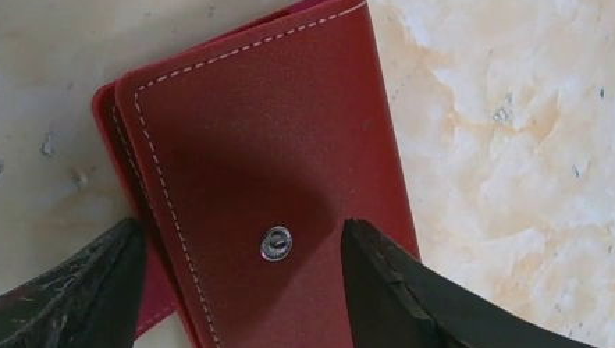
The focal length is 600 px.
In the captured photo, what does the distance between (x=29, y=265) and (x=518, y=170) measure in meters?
0.18

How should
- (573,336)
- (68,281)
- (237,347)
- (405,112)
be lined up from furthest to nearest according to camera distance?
(573,336) > (405,112) > (237,347) > (68,281)

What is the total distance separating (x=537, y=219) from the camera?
250 mm

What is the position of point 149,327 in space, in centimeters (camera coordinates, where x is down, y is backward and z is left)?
(4.0, -15.7, 4.2)

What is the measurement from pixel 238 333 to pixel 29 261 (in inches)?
2.10

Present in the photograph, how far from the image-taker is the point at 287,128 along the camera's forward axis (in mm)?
143

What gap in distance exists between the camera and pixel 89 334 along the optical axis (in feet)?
0.32

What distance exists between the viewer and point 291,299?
15.8cm

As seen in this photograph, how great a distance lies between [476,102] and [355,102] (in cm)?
7.6

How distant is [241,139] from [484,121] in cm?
11.2

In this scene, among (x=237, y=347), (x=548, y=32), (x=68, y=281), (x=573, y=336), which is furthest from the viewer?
(x=573, y=336)

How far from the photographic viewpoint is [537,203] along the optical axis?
9.74 inches

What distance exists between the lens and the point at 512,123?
0.745 ft

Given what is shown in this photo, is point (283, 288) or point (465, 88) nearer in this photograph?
point (283, 288)

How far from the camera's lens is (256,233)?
0.15 metres

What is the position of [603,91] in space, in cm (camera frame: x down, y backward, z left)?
(-3.5, -25.7, -12.2)

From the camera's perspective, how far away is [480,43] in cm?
20.8

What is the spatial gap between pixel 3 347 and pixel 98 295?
0.03 m

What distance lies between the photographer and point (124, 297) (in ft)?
0.41

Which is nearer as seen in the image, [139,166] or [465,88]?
[139,166]

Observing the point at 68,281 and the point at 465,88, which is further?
the point at 465,88

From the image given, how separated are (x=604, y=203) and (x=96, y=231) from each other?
0.741 feet

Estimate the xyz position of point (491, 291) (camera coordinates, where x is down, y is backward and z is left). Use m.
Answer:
(0.046, -0.243, -0.071)
